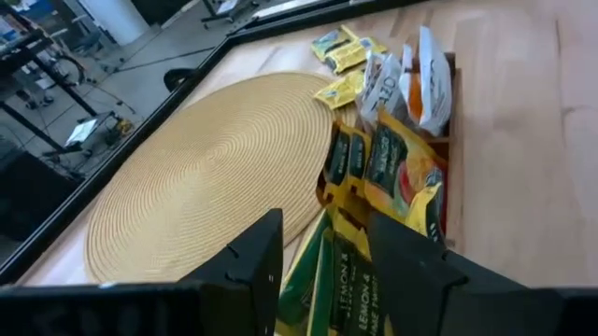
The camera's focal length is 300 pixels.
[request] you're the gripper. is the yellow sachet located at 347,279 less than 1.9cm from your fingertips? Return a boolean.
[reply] False
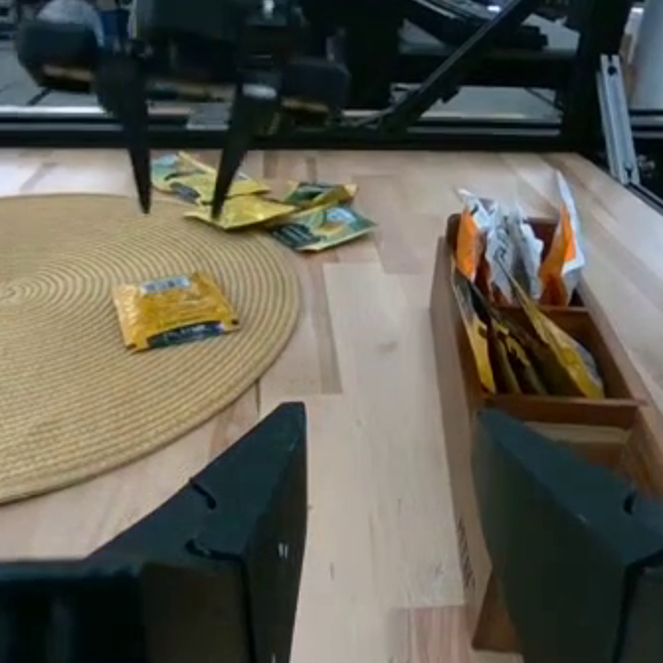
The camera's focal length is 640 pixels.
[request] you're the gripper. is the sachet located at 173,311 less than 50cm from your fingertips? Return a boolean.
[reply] True
